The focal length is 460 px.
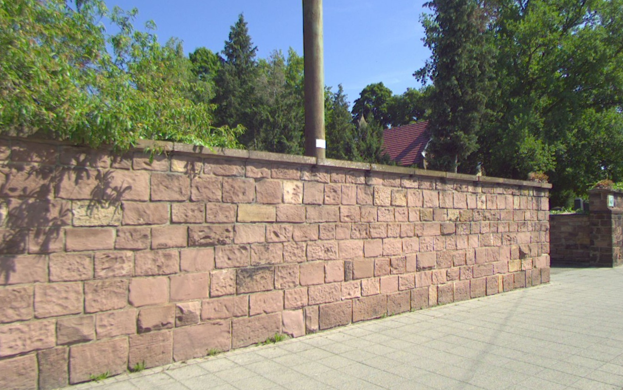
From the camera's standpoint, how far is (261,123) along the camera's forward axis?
25529 millimetres

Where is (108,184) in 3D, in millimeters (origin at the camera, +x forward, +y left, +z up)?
(3898, 1701, 88)

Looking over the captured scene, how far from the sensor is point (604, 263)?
12.5 metres

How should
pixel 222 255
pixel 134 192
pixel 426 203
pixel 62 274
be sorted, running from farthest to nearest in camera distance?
1. pixel 426 203
2. pixel 222 255
3. pixel 134 192
4. pixel 62 274

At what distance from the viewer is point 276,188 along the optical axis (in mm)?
4980

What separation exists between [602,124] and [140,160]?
3114 centimetres

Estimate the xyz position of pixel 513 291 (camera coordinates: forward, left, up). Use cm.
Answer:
(797, -354, -162)

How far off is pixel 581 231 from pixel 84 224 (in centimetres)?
1365

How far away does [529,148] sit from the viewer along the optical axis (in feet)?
83.0

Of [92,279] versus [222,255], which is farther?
[222,255]

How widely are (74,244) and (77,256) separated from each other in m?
0.09

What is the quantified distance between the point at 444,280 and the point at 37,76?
225 inches

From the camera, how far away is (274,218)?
4.92 meters

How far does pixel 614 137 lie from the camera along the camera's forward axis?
26926 mm

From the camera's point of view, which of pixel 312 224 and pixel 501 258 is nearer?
pixel 312 224

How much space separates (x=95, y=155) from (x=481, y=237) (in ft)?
19.6

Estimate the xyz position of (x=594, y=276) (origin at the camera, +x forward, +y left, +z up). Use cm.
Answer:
(1046, -653, -179)

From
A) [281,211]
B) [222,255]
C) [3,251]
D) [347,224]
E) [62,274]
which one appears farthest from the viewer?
[347,224]

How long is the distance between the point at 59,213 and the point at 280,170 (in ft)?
7.19

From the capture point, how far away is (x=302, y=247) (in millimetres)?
5171

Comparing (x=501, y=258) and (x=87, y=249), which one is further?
(x=501, y=258)

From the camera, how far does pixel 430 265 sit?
6.64 meters

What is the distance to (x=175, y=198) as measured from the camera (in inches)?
168
